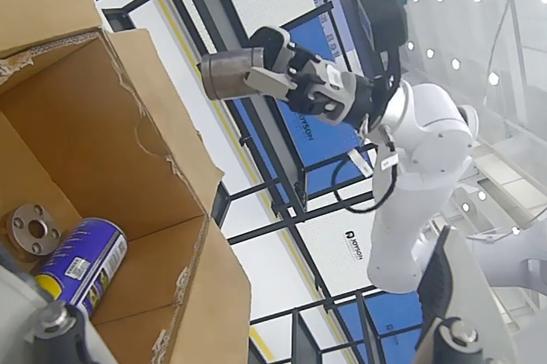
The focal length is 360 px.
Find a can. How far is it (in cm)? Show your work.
Position in the image: (79, 271)
Edge pixels: (58, 246), (112, 276)
Apparent size = √((112 − 58)² + (276 − 246)²) = 62 px
True size ≈ 5.8 cm
Depth = focal length × true size ÷ apparent size = 360 × 5.8 ÷ 62 = 33.7 cm
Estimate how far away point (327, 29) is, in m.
2.755
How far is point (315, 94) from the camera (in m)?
0.384
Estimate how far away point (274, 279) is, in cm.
303.3
